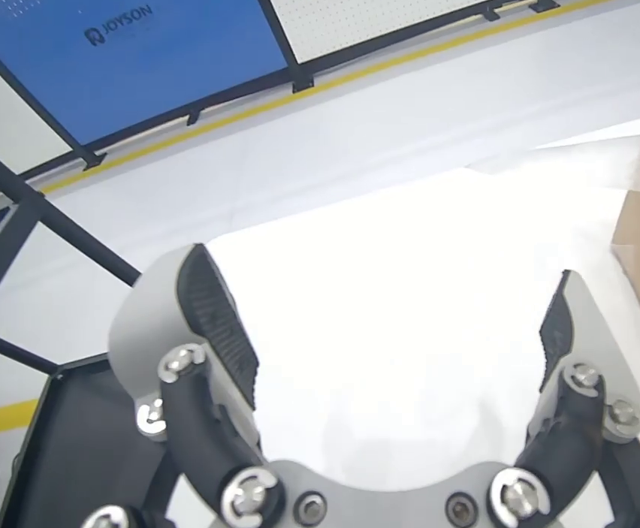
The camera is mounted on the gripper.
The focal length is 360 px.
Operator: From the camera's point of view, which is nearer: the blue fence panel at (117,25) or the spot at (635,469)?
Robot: The spot at (635,469)
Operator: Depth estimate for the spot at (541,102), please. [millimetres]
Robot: Approx. 1350 millimetres
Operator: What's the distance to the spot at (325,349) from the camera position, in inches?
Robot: Approx. 12.2 inches
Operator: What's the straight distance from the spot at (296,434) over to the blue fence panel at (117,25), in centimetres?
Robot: Approx. 240.0 centimetres
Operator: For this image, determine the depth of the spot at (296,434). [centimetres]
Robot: Approx. 27.9 centimetres
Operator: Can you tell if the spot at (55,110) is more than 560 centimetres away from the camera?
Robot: No
